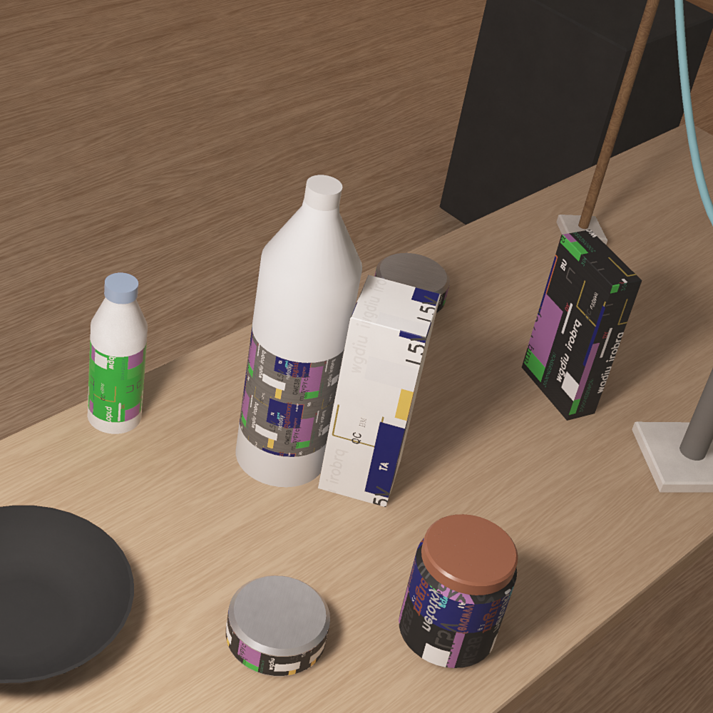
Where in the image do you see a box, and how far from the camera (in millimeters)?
(580, 323), 1362 millimeters

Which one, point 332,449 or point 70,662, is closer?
point 70,662

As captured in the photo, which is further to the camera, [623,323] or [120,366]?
[623,323]

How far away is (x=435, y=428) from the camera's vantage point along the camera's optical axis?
4.513 feet

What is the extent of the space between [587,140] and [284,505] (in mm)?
1608

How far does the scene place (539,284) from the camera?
5.255 feet

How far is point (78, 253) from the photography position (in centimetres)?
270.1

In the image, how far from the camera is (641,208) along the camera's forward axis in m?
1.774

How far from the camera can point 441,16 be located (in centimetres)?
382.3

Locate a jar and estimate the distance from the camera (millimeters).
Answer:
[458, 590], 1080 millimeters

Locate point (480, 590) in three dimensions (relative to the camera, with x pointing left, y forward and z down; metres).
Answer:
(-0.100, 1.079, 0.188)

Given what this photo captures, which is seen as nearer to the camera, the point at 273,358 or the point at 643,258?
the point at 273,358

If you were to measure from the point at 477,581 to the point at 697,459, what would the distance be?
0.398m

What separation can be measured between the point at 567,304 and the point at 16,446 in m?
0.563

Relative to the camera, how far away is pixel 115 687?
3.529 feet

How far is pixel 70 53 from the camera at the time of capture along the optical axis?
10.912 ft

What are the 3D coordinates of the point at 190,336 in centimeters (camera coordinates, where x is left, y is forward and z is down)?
(31.6, 255.3, -3.7)

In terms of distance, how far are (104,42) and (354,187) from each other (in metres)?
0.827

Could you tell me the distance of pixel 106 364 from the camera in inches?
48.96
